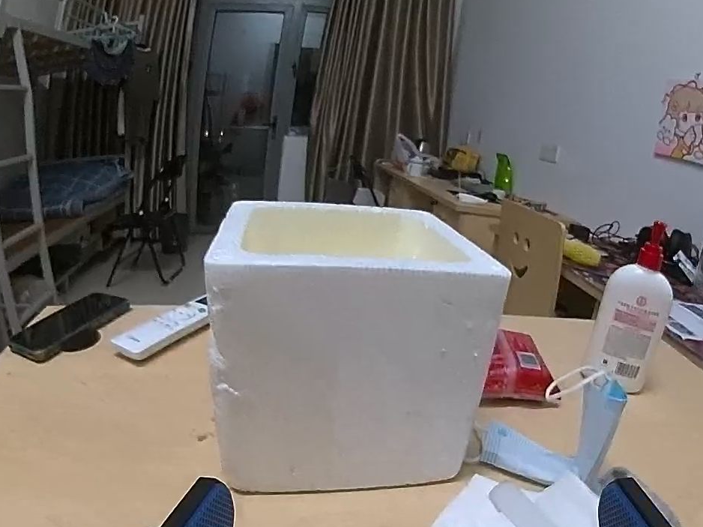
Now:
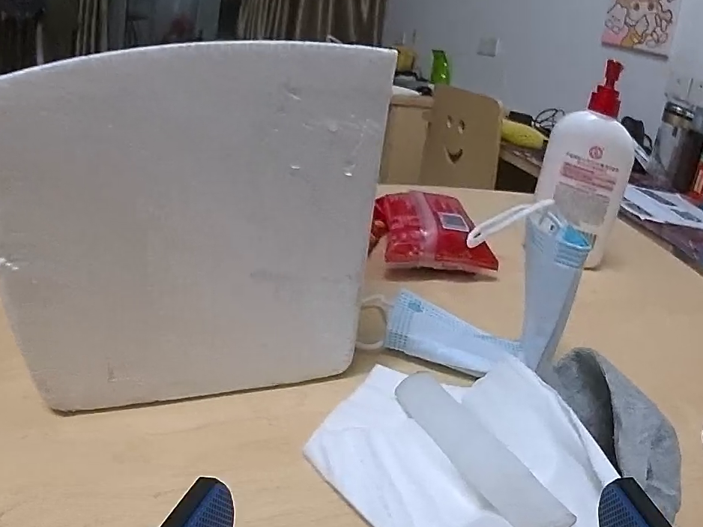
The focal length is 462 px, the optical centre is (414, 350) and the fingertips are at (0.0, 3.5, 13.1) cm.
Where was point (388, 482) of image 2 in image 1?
out of view
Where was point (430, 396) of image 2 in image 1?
[513, 497]
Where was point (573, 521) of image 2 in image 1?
out of view
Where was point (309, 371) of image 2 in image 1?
[429, 476]
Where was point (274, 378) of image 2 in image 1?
[404, 480]
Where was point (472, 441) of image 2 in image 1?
out of view
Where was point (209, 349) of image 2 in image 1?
[365, 459]
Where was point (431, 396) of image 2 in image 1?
[514, 497]
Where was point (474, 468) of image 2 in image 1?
out of view
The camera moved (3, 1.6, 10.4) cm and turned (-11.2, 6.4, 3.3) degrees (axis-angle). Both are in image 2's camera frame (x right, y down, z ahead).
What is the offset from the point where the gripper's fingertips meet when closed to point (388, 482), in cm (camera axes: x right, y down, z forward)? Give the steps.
In image 1: out of view, so can't triangulate
Estimated depth ≈ 18.3 cm
Right of the camera ≈ -1.1 cm
Down from the camera ≈ 5.4 cm
From the fingertips = (right, down, depth) − fingertips = (-1.1, 5.4, 18.3) − (0.0, 3.5, 13.1) = (-1.1, 1.9, 5.2) cm
Would the fingertips close on that exact spot? no
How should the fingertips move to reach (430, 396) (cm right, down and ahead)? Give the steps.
In image 1: (513, 497)
Lens distortion: too large to triangulate
Estimated depth ≈ 22.1 cm
Right of the camera = (x − centre x) × depth / focal length = (430 − 414) × 22.1 / 462 = 0.8 cm
Down from the camera = (y − centre y) × depth / focal length = (396 − 350) × 22.1 / 462 = 2.2 cm
From the fingertips = (right, down, depth) − fingertips = (0.8, 2.2, 22.1) − (0.0, 3.5, 13.1) = (0.8, -1.3, 9.0) cm
Would the fingertips close on that exact spot? no
